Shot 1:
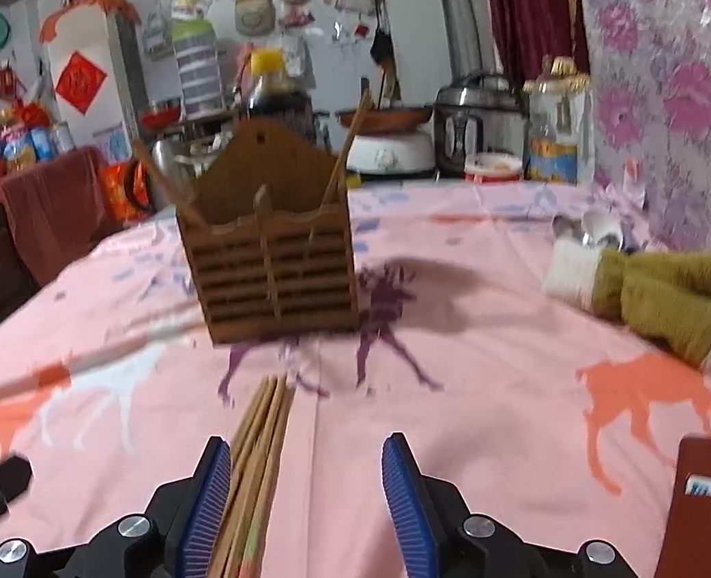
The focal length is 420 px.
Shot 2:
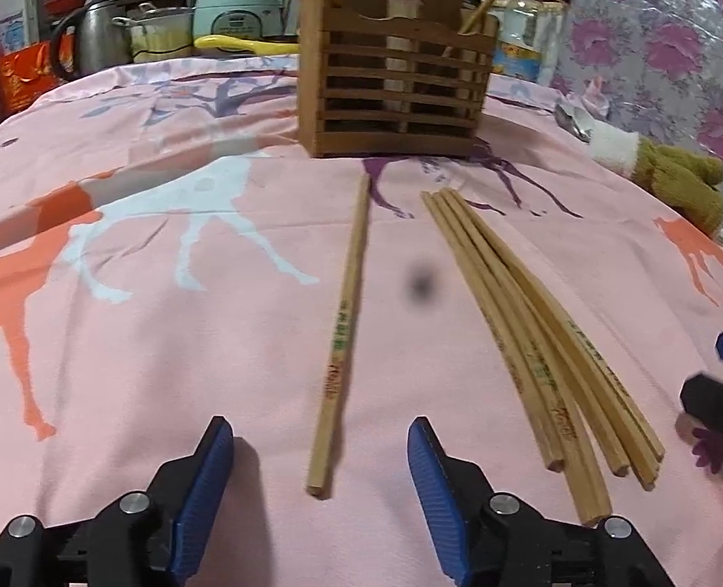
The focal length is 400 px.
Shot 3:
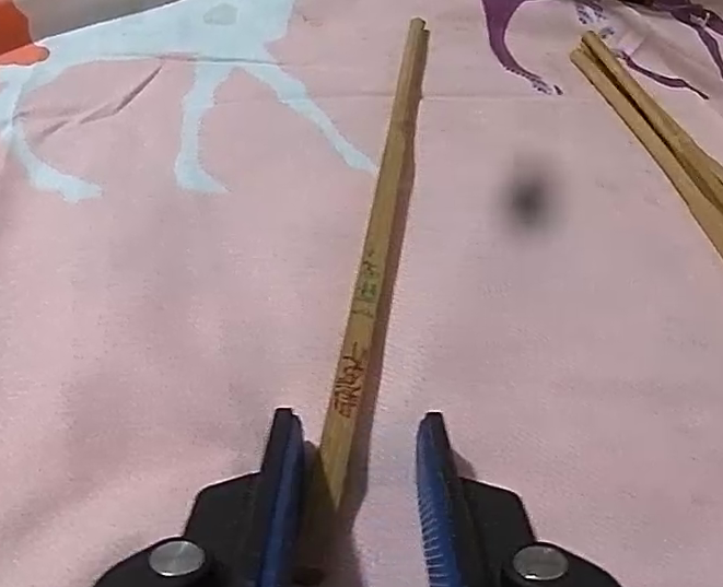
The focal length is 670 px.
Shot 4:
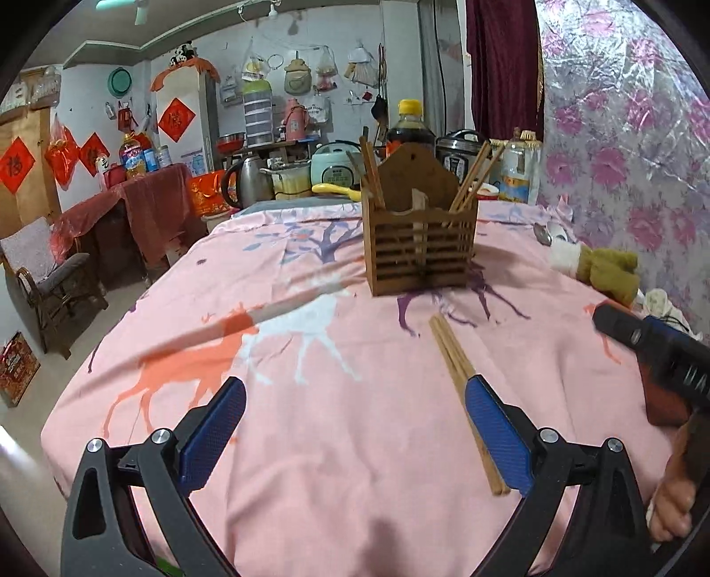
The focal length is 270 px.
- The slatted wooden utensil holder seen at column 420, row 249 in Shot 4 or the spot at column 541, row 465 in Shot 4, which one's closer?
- The spot at column 541, row 465 in Shot 4.
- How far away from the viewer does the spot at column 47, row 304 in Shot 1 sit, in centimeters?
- Approximately 52.5 cm.
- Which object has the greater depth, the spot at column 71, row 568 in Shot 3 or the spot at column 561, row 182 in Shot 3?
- The spot at column 561, row 182 in Shot 3.
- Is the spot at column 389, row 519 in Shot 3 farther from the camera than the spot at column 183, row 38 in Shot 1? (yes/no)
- No.
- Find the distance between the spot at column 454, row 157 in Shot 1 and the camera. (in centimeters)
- Approximately 97.5 cm.
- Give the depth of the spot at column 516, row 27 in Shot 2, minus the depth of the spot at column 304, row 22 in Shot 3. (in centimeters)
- 49.6 cm.
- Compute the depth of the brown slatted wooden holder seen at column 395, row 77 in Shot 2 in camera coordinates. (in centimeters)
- Approximately 26.5 cm.
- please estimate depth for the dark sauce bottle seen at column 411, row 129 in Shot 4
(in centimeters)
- Approximately 32.6 cm.
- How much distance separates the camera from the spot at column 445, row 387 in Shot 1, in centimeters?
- Approximately 29.9 cm.
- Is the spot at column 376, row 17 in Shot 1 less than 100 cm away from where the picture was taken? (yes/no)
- No.
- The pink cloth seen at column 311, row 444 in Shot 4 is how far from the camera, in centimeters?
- Approximately 19.4 cm.
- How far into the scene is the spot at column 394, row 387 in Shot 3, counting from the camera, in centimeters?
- Approximately 13.9 cm.
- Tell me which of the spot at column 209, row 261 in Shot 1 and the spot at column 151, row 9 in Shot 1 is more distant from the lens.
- The spot at column 151, row 9 in Shot 1.
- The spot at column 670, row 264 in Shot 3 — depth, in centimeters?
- Approximately 17.6 cm.
